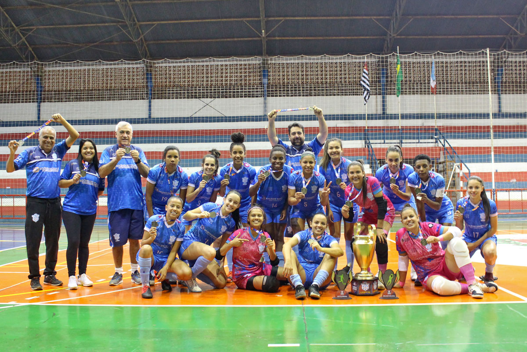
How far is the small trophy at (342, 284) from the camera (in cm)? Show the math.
Edge pixels: (346, 265), (348, 299)
True size ~ 37.2 cm
Apparent size = sqrt((348 - 346)**2 + (299 - 265)**2) = 34 px
Focal length ~ 410 px
Depth = focal length * true size / apparent size = 410 * 37.2 / 34 = 448.6 cm
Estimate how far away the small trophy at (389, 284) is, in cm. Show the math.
Edge pixels: (388, 269), (388, 299)
True size ~ 32.8 cm
Apparent size = 299 - 269 = 30 px
Depth = focal length * true size / apparent size = 410 * 32.8 / 30 = 448.3 cm
